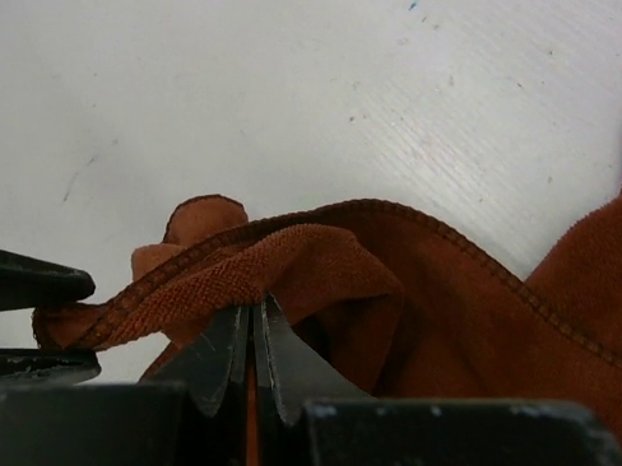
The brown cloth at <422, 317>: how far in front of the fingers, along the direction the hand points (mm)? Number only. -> 24
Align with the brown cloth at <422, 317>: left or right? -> right
